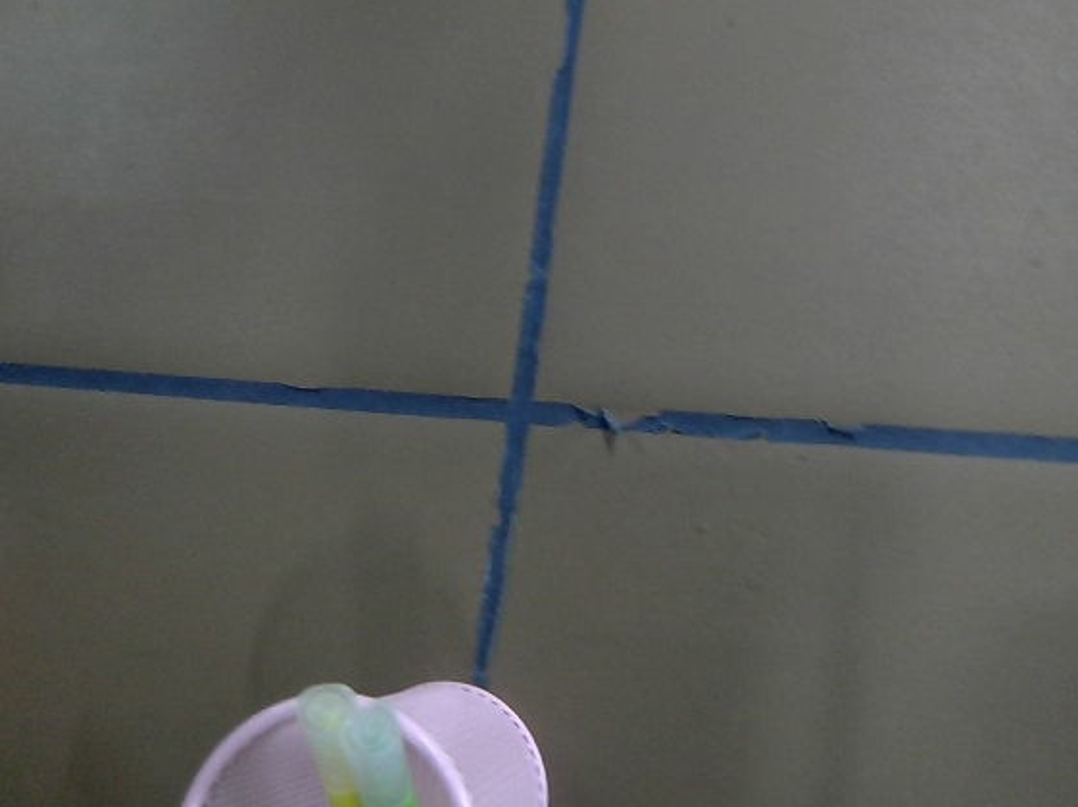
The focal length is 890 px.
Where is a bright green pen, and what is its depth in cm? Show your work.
Position in the image: (373, 746)
Opposite edges: (355, 781), (409, 767)
Apparent span = sqrt((409 - 355)^2 + (781 - 767)^2) = 56 px
Actual span: about 1.4 cm
Distance from the camera = focal length * actual span / apparent span = 890 * 1.4 / 56 = 22.2 cm
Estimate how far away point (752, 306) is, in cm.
36.5
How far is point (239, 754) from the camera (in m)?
0.26
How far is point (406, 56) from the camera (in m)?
0.42
